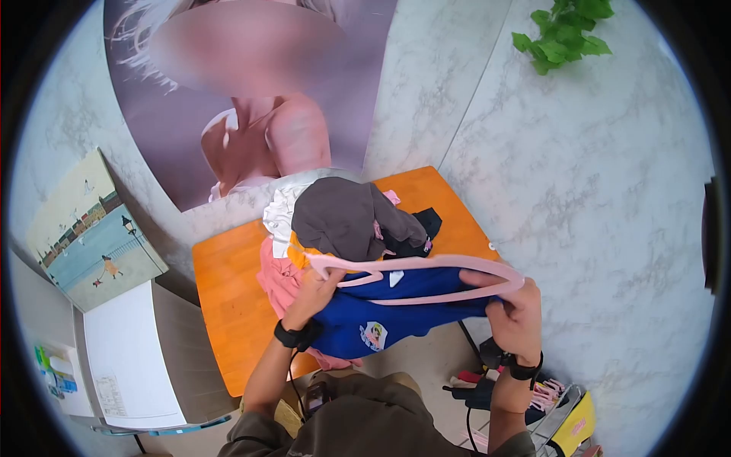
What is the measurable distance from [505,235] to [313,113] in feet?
3.035

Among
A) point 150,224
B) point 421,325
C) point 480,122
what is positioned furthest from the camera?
point 480,122

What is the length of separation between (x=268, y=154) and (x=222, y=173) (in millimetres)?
154

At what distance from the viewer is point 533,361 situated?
19.5 cm

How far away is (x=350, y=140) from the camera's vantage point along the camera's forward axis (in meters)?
0.706

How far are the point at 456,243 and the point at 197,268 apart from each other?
40.06 inches

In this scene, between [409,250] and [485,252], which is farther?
[485,252]

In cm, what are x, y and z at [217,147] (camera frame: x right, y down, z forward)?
(-40.6, -24.3, 51.6)

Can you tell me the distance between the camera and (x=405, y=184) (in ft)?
3.474

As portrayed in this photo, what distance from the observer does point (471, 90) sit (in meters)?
0.762

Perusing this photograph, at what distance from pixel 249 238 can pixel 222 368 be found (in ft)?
1.627

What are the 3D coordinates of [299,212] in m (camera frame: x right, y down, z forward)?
(-0.211, -0.074, 0.734)

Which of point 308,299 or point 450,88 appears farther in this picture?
point 450,88

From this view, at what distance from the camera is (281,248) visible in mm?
733

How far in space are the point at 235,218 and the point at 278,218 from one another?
0.189 meters

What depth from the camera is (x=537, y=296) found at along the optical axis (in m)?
0.168

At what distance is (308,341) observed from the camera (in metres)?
0.404

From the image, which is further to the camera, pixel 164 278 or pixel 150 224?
pixel 164 278

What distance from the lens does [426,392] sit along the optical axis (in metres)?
1.214

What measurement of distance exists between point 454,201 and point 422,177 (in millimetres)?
198

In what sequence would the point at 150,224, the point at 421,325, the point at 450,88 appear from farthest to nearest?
the point at 450,88
the point at 150,224
the point at 421,325

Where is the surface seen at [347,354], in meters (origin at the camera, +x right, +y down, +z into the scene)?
(-0.041, 0.275, 0.492)

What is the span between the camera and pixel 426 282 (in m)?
0.239
